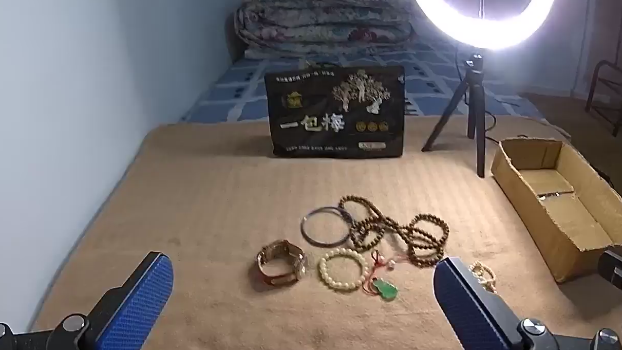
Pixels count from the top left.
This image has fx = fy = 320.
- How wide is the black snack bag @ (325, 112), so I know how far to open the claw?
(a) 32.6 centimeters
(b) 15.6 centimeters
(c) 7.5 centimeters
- b
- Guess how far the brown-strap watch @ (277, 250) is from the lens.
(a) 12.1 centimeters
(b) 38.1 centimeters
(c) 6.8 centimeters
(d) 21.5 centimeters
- b
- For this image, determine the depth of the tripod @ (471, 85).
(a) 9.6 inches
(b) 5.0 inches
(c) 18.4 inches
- c
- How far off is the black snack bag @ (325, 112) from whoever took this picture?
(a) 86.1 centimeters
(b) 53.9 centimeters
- b
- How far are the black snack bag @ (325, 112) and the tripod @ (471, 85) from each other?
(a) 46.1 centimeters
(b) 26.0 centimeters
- b
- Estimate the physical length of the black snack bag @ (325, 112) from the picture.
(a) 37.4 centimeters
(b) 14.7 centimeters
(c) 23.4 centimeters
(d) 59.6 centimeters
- c
